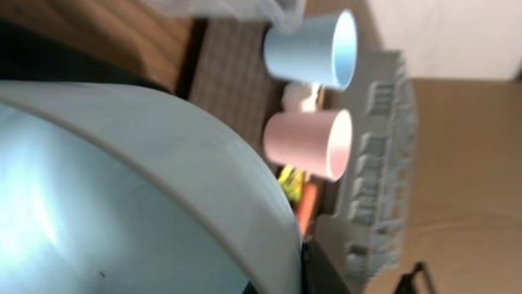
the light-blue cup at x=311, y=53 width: 61 mm
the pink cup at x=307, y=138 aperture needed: 62 mm
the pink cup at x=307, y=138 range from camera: 328 mm
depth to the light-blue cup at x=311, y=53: 308 mm
